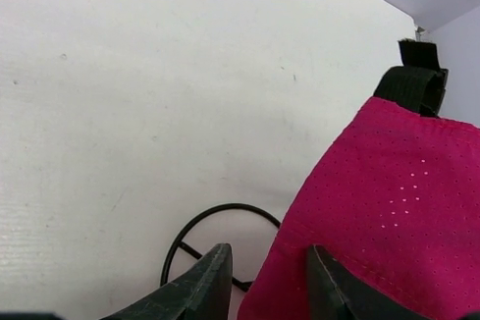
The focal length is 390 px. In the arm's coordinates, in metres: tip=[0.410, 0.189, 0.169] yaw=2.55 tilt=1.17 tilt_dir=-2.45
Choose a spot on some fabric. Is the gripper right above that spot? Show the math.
Fabric: at (457, 223)
Going straight down, the gripper lands at: (261, 246)
Gap right in the picture ≈ 0.044 m
Gap up in the picture ≈ 0.007 m
Picture right, in the arm's axes = (cos(yaw), sin(yaw)) = (cos(2.55), sin(2.55)) = (-0.830, 0.558)
Picture up, in the arm's axes = (-sin(yaw), cos(yaw)) = (-0.558, -0.830)
Move = gap right × picture right + gap up × picture up = 0.044 × (-0.830, 0.558) + 0.007 × (-0.558, -0.830) = (-0.040, 0.019) m
Target = tip + move = (0.410, 0.189) + (-0.040, 0.019) = (0.370, 0.208) m
Distance to move = √((-0.040)² + 0.019²) = 0.044 m
Lined up (within 0.02 m)? 0.044 ≥ 0.02, so no
